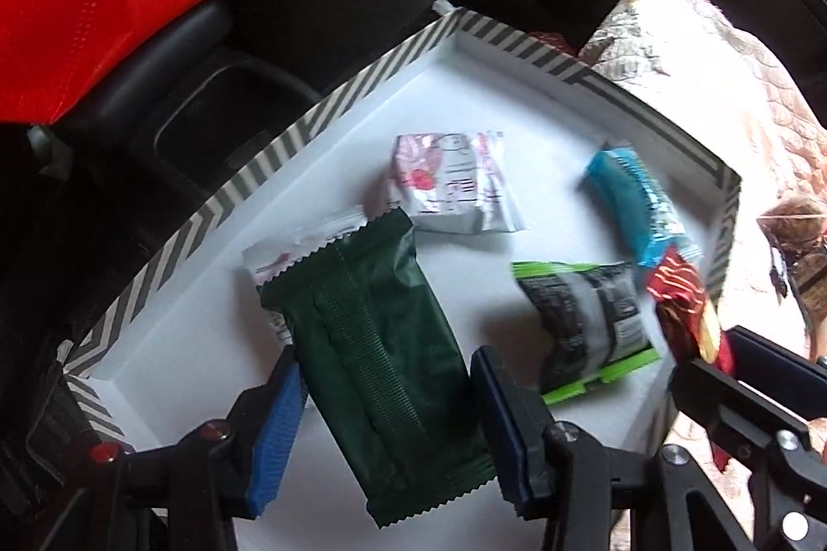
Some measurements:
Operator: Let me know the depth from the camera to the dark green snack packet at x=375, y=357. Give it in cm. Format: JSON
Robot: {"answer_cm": 10.9}
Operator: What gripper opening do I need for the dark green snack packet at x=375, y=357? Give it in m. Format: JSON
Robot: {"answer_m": 0.045}
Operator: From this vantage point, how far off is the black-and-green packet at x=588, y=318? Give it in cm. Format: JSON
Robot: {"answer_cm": 14.4}
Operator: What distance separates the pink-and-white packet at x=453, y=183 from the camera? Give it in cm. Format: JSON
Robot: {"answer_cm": 18.7}
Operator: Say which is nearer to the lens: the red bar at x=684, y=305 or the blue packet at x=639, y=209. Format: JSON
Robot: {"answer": "red bar"}
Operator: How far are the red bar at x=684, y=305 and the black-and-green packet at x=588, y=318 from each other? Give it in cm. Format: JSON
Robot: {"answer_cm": 4.9}
